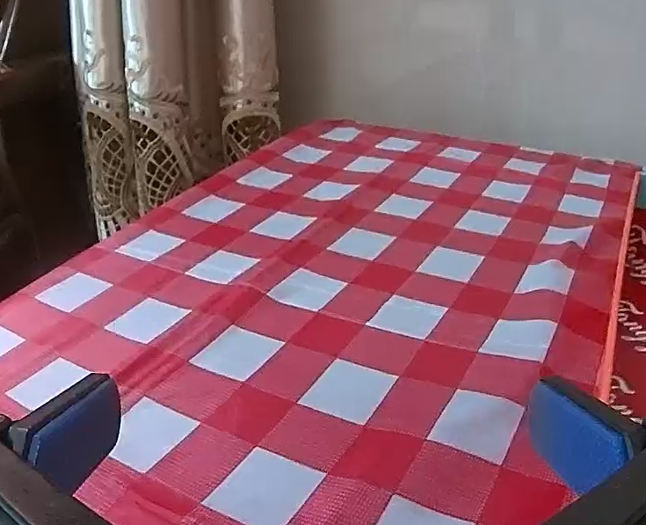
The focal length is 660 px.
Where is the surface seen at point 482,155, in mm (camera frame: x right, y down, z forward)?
(130, -87, 523)

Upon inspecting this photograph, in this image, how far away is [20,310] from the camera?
314 mm

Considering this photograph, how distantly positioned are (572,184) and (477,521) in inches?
13.01

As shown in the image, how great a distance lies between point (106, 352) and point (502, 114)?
1.431ft

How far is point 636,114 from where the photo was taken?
1.715ft

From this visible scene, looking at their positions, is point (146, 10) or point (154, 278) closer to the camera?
point (154, 278)

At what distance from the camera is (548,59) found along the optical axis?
0.543 metres

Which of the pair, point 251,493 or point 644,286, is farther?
point 644,286

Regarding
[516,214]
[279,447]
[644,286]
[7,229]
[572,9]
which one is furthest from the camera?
[7,229]

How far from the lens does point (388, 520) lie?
0.202 m

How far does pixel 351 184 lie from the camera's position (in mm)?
466

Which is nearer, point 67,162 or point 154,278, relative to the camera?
point 154,278

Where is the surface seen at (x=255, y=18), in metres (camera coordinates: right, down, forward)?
(-0.065, -0.231, 0.592)

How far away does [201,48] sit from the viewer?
60.1cm

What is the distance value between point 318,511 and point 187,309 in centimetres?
14.3

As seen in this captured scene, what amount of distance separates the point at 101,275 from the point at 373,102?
1.238ft

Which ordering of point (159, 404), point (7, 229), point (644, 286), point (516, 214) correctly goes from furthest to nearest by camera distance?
point (7, 229) > point (516, 214) > point (644, 286) > point (159, 404)

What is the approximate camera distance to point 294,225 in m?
0.407

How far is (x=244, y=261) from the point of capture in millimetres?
365

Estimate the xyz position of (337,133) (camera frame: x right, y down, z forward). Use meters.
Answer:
(0.013, -0.115, 0.582)

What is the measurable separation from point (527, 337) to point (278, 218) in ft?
0.610

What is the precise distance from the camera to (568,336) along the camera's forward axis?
0.286m

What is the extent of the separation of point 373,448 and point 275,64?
47.0 cm
